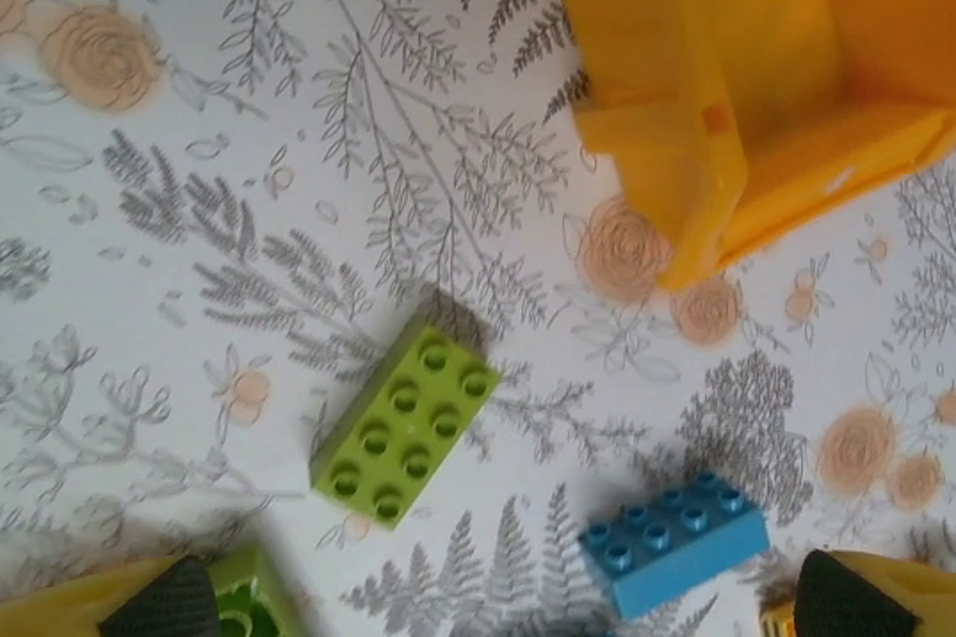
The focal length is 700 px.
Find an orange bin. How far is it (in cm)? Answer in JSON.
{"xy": [785, 56], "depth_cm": 25.0}
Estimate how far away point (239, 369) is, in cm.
22.1
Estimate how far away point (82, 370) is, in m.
0.207
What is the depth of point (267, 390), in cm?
22.5
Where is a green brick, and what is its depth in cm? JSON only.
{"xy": [419, 403], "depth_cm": 21.7}
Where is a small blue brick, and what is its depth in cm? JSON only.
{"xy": [668, 545], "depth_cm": 25.0}
